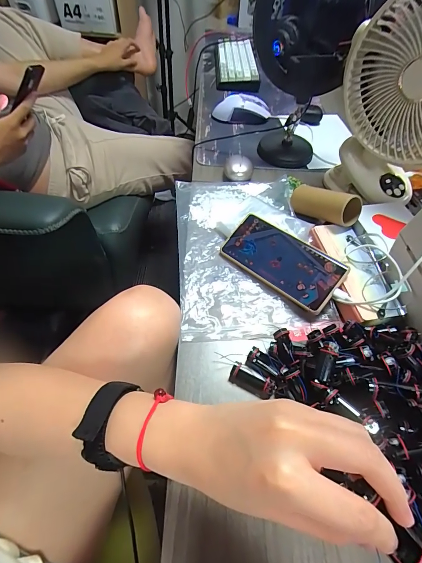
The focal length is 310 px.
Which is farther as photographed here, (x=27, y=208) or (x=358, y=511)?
(x=27, y=208)

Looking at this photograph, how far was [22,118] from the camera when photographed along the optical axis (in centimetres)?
71.8

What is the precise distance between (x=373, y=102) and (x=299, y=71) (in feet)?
0.434

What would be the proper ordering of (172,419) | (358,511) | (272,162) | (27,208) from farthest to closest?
1. (27,208)
2. (272,162)
3. (172,419)
4. (358,511)

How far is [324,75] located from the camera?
50.2 cm

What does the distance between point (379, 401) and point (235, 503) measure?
0.176 m

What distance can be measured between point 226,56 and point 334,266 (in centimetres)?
84.2

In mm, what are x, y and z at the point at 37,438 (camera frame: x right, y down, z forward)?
(-148, 134, 265)

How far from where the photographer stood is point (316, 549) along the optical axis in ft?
0.842

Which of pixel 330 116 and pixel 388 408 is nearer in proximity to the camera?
pixel 388 408

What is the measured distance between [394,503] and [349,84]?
0.507 meters

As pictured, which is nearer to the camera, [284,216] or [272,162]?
[284,216]

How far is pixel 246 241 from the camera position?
441 mm

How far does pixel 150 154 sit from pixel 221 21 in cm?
63.3

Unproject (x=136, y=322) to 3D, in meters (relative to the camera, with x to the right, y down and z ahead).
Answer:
(-0.077, 0.043, 0.324)

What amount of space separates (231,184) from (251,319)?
267 mm

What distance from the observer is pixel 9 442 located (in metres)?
0.268

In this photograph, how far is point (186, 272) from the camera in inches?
16.78

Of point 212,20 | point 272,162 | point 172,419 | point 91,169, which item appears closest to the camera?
point 172,419

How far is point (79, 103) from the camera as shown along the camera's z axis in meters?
1.198

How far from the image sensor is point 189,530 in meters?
0.262

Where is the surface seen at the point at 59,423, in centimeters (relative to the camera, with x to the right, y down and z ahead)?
(-12.8, 12.0, 26.2)

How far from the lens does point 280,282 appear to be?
40.3cm
